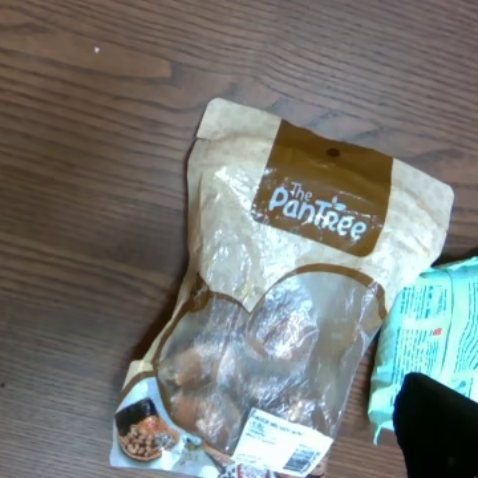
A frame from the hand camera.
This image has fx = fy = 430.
Forward distance along the approach axis, fingertips to the white label at (280, 446)? I need it in mm.
About 100 mm
how to center the jaws on the white label at (280, 446)? left or right, up or down, how much
I need it in mm.
57 mm right / 145 mm down
Along the line the hand is pointing, how far ahead of the fingertips does the teal packet at (445, 325) lie? I need it in mm.
About 135 mm
Which way is the tan-and-brown snack pouch from the fingertips, left or right, and how far? I need it in mm.
74 mm right
Lateral offset, tool tip to the teal packet at (445, 325)? I need it in mm.
156 mm right
